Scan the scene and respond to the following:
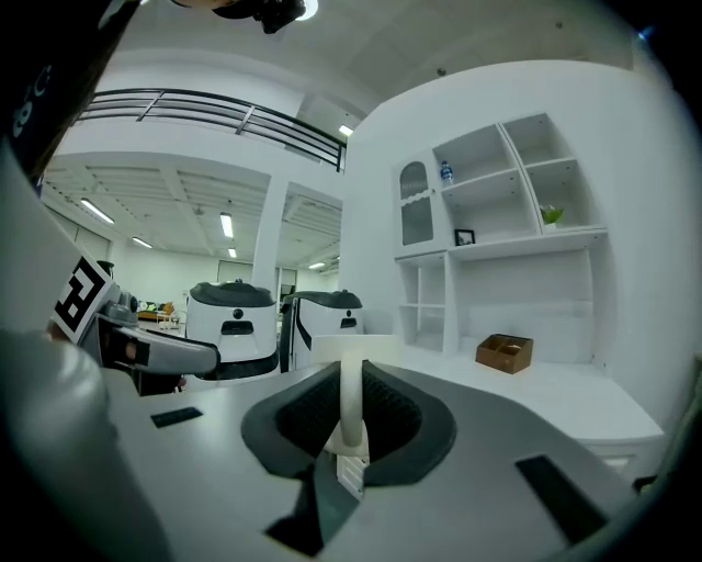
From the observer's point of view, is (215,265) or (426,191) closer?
(426,191)

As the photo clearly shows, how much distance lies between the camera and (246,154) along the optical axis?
138.1cm

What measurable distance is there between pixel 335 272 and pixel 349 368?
492.3 centimetres

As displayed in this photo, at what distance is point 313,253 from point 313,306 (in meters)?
3.652

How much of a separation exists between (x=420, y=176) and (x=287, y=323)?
1385 millimetres

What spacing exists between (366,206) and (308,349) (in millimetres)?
1469

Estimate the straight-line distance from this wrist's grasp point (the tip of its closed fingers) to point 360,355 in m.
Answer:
0.016

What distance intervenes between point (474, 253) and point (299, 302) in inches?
45.68

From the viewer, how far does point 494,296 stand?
705 millimetres

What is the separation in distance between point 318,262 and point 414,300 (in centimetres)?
410.9

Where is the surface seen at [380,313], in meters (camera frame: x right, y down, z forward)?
(0.246, 0.279, 1.397)

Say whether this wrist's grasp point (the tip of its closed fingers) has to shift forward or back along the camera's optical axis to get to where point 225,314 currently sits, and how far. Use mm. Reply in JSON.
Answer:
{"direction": "forward", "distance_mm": 591}

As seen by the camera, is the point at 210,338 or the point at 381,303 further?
the point at 381,303

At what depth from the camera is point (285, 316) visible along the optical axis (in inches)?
52.10

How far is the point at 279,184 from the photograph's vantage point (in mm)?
1616

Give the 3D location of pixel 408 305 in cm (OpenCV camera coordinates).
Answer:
(29.6, 12.9, 83.0)

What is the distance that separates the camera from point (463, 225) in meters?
0.834

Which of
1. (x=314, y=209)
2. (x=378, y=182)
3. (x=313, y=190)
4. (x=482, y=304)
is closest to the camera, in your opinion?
(x=482, y=304)

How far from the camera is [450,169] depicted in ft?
2.414

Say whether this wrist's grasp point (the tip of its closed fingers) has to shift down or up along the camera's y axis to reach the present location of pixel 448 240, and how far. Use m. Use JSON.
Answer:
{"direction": "up", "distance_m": 0.241}

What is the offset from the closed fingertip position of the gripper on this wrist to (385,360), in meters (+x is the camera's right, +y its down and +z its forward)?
(0.032, 0.006, 0.009)

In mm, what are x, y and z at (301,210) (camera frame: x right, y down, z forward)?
(-853, -1199, 2625)

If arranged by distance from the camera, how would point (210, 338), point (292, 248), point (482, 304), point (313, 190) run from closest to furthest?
point (210, 338) → point (482, 304) → point (313, 190) → point (292, 248)

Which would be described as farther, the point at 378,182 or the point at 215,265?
the point at 215,265

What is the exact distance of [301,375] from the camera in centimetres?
8.2

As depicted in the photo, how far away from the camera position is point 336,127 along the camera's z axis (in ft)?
8.270

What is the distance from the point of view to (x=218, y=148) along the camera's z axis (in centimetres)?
120.0
